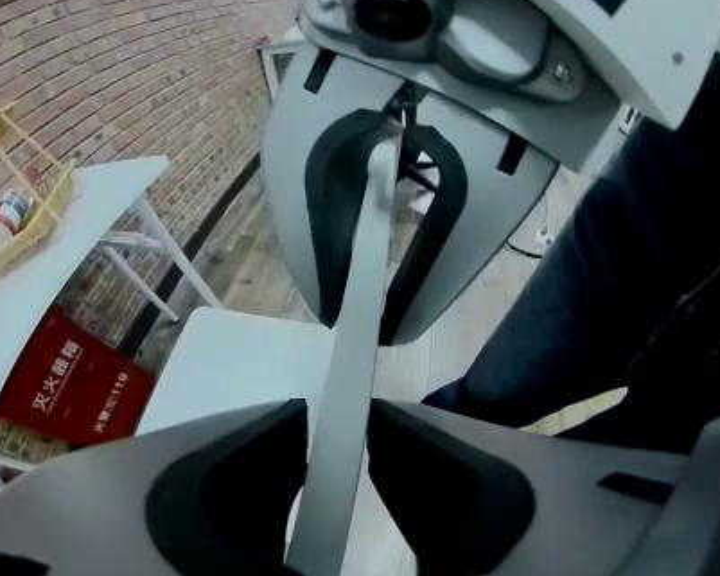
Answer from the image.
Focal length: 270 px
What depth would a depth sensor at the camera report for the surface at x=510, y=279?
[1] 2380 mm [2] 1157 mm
2
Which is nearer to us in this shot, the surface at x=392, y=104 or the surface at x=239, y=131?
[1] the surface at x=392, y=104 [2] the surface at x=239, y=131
1
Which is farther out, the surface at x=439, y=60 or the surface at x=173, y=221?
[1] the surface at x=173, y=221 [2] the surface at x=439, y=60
1
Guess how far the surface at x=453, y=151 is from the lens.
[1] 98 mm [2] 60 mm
1
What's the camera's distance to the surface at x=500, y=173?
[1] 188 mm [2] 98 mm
2
